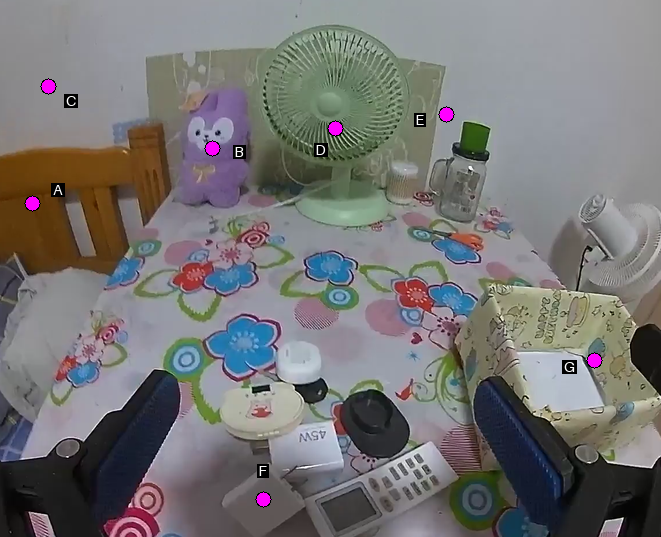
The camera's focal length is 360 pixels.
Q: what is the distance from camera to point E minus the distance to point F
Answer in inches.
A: Approx. 17.7 inches.
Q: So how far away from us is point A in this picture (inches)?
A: Approx. 25.2 inches.
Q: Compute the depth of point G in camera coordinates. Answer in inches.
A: Approx. 13.2 inches.
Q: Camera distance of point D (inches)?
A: Approx. 18.4 inches.
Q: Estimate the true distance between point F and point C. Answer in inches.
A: Approx. 34.2 inches.
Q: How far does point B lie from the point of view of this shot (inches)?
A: Approx. 22.8 inches.
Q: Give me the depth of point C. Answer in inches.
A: Approx. 20.6 inches.
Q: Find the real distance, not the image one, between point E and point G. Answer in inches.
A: Approx. 21.6 inches.
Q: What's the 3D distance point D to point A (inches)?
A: Approx. 30.1 inches.
